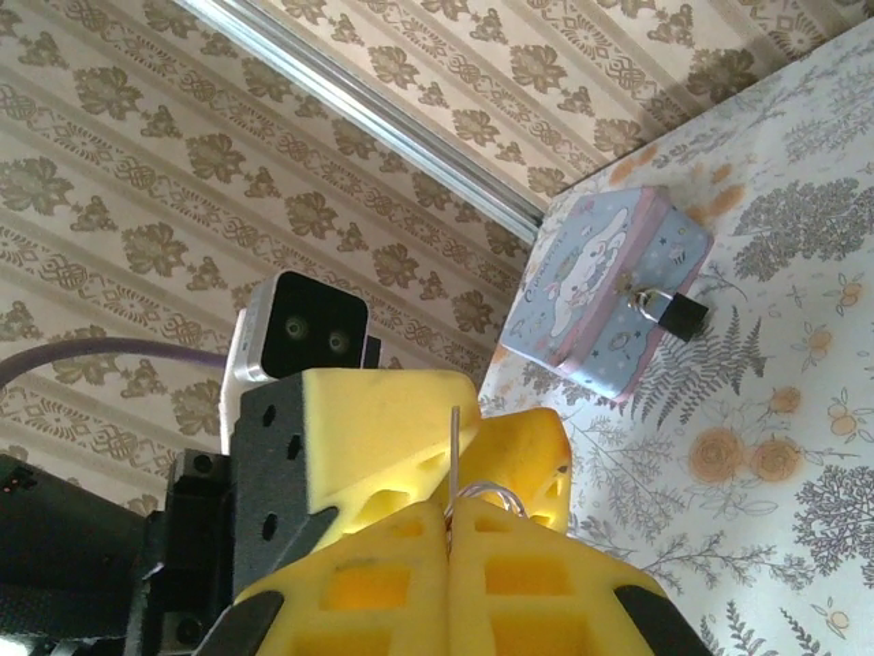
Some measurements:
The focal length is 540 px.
How long is the padlock from one end to the other? Answer 'not visible' if you can't see it. Answer: 0.060 m
